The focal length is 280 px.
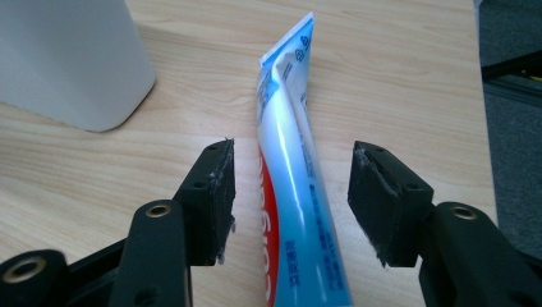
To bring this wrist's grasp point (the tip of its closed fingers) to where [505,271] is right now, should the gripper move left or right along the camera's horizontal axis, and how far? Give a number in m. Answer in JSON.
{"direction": "right", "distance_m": 0.035}

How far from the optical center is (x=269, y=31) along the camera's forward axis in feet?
0.826

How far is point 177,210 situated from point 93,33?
0.444 ft

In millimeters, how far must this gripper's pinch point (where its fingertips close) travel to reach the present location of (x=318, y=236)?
32

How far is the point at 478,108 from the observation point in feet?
0.664

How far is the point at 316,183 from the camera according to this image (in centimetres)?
13.5

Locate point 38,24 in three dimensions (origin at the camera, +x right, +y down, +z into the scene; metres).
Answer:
(-0.106, -0.059, 0.126)

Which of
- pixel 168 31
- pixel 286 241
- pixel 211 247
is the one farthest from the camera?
pixel 168 31

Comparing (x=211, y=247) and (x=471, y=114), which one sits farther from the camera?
(x=471, y=114)

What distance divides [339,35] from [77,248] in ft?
0.822

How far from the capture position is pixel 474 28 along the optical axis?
0.827 feet

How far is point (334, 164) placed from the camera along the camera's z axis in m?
0.179

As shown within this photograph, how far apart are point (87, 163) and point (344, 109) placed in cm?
18.0

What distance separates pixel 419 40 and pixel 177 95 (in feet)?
0.700

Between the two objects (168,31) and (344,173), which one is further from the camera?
(168,31)

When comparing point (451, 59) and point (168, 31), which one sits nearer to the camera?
point (451, 59)

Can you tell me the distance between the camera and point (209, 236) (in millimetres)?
76

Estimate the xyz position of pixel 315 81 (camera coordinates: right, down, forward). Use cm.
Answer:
(3.5, -5.7, 21.9)

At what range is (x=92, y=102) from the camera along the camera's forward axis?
16.8 cm

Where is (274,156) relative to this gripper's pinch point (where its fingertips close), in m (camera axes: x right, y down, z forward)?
(-0.007, -0.005, 0.028)

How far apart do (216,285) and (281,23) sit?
22.4 centimetres

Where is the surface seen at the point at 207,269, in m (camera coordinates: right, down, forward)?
(-0.033, 0.062, 0.147)

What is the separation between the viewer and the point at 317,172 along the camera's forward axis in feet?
0.466

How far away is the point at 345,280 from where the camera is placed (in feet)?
0.370

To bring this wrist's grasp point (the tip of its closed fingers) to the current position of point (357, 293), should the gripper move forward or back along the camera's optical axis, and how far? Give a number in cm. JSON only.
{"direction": "forward", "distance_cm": 2.8}

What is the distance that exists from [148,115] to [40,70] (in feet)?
0.227

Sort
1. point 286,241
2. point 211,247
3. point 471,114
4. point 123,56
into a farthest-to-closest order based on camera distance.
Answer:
point 471,114, point 123,56, point 286,241, point 211,247
